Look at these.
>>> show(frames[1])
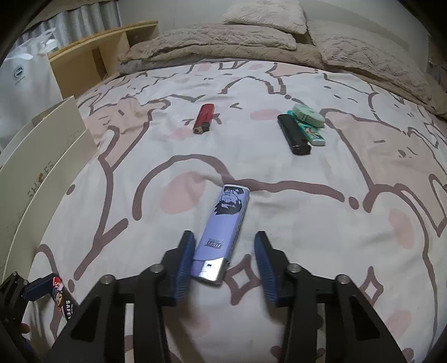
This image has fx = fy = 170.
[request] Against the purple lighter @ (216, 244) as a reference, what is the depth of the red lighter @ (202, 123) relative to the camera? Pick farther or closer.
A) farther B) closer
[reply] A) farther
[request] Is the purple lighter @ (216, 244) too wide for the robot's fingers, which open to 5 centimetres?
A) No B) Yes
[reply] A) No
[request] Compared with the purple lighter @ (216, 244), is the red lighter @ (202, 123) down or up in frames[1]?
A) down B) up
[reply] B) up
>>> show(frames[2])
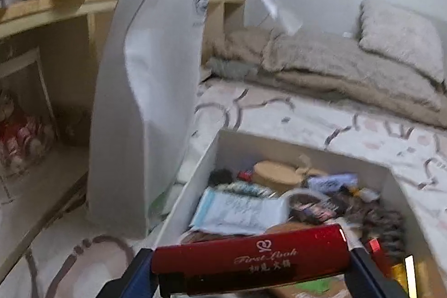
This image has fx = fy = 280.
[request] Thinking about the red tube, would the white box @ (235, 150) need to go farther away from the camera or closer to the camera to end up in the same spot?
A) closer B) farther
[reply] A) closer
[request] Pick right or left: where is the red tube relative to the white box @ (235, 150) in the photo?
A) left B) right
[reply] B) right
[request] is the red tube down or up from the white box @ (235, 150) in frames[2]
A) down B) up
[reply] A) down
